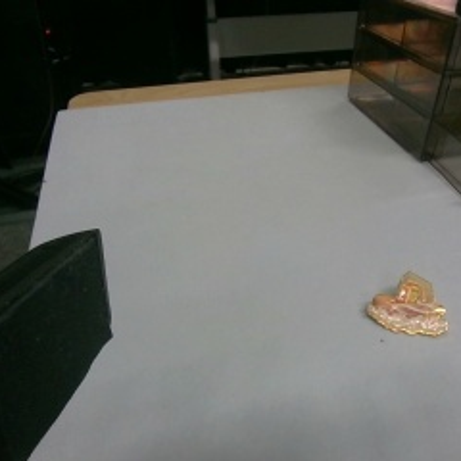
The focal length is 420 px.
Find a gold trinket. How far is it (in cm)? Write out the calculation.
Pixel: (408, 310)
Edges: (367, 304), (440, 304)
Size in the image = 440 − 367 = 73 px
Real size ≈ 3.7 cm
Distance = focal length × real size / size in the image = 420 × 3.7 / 73 = 21.3 cm
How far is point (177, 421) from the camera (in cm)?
17.1
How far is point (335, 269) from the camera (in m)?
0.240
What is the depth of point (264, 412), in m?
0.175
